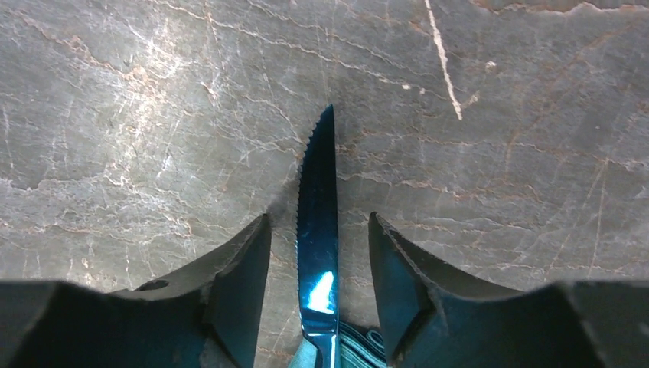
Give me the range from the camera to the slim bright-blue serrated knife at (317, 215).
A: 15 cm
B: 24 cm

A

Range to pixel (207, 281)?
A: 16 cm
B: 8 cm

B

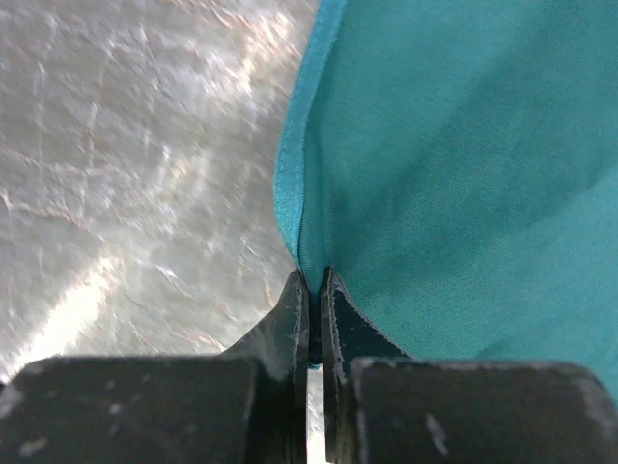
Give me the range from the camera to pixel (497, 214).
A: 14 cm
B: 28 cm
C: 7 cm

A

Range to the napkin at (513, 164)?
A: 3 cm
B: 2 cm
C: 6 cm
D: 13 cm

D

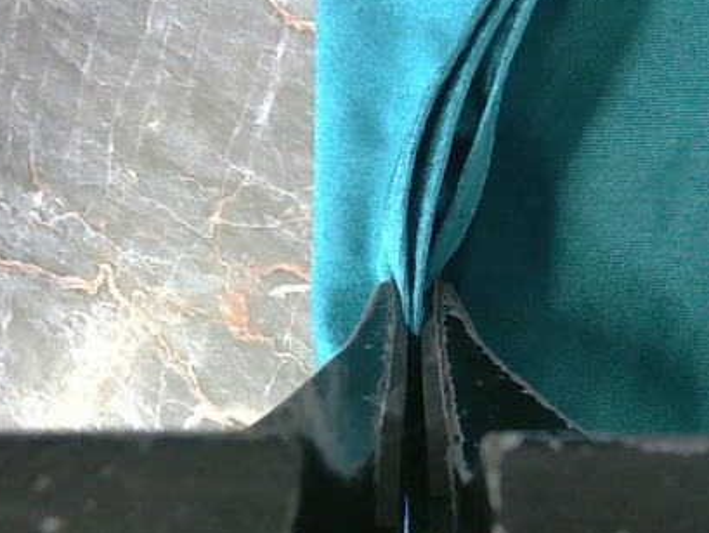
Give me the range from the camera to pixel (683, 282).
A: 23 cm
B: 13 cm
C: 39 cm
D: 7 cm

B

Range to pixel (390, 426)?
A: 3 cm
B: 8 cm
C: 2 cm
D: 5 cm

B

